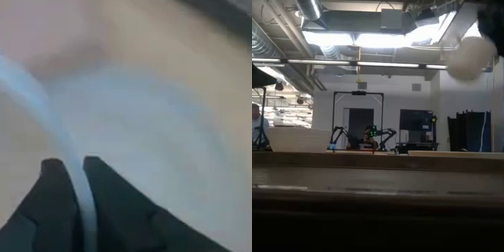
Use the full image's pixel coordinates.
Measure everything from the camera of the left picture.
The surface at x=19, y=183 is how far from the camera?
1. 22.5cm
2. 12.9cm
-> 2
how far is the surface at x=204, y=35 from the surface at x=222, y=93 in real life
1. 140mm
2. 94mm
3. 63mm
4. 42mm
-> 3
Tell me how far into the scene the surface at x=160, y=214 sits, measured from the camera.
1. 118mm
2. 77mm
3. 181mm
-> 2
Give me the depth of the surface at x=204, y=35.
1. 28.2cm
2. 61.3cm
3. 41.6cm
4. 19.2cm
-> 3
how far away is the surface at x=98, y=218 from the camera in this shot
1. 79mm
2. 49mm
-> 1
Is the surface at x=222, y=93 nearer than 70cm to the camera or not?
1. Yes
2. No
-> 1
